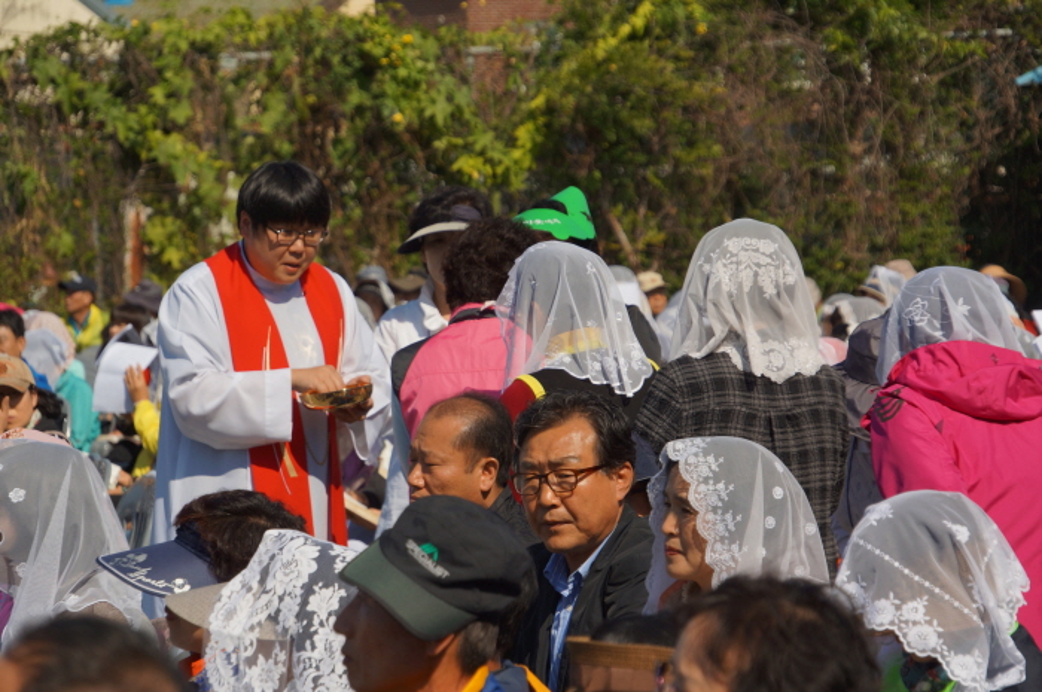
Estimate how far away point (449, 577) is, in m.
5.728
